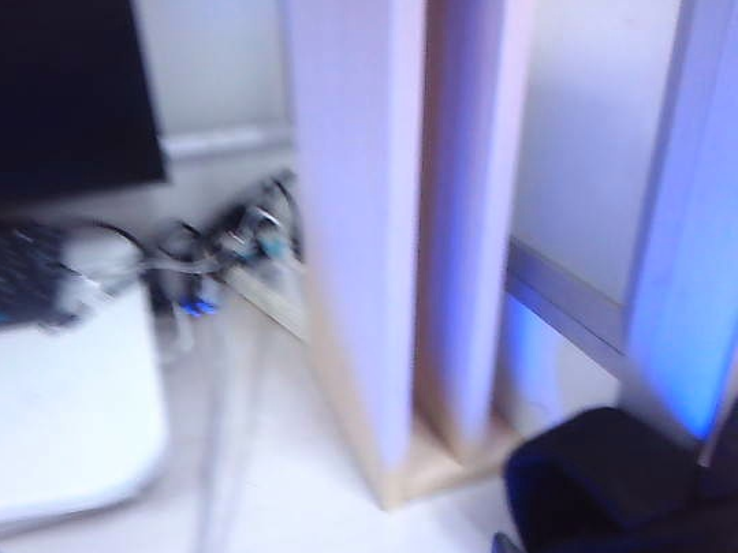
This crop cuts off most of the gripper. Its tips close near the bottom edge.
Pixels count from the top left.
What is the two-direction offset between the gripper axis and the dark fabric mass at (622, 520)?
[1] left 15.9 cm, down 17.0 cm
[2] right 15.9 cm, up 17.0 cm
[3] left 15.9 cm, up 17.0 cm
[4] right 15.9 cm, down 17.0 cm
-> 4
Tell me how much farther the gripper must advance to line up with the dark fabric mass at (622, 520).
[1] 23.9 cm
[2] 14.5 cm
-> 2
